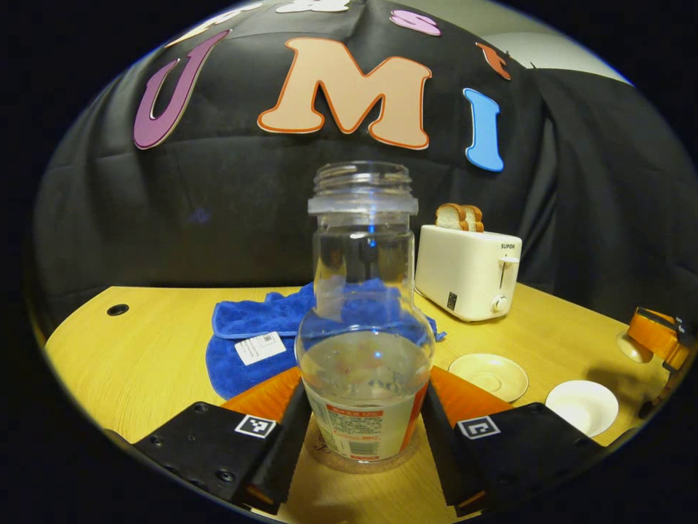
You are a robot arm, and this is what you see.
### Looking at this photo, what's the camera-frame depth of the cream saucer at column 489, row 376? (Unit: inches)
It's about 7.1 in away.

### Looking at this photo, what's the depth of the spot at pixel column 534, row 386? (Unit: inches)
It's about 6.0 in away.

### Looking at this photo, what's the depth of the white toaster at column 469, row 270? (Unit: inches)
It's about 12.1 in away.

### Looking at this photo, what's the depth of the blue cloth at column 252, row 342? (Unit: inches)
It's about 8.3 in away.

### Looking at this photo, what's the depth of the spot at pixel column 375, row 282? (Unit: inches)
It's about 3.2 in away.

